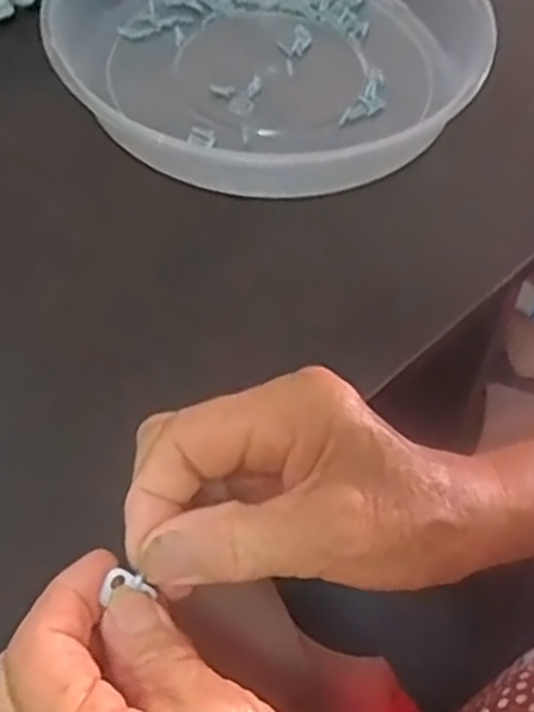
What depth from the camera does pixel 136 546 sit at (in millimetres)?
240

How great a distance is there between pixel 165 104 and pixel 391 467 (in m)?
0.31

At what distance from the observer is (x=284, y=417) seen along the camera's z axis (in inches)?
9.24

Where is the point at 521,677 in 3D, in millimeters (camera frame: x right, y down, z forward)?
(117, 148, 349)

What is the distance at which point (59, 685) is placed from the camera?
189 mm

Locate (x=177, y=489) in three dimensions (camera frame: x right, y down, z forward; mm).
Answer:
(-27, 41, 244)

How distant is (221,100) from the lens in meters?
0.48

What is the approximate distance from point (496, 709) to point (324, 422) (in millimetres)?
194

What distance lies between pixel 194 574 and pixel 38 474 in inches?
7.75

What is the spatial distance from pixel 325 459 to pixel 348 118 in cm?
28.4

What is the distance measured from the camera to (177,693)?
198 millimetres

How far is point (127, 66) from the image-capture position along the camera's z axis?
0.49m

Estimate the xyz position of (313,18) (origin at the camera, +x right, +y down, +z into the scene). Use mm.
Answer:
(30, -199, 530)

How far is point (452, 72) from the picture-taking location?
19.48 inches

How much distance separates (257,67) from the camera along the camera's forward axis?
19.74 inches

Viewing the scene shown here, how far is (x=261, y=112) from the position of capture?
0.48 metres

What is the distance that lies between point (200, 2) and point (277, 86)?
85 mm
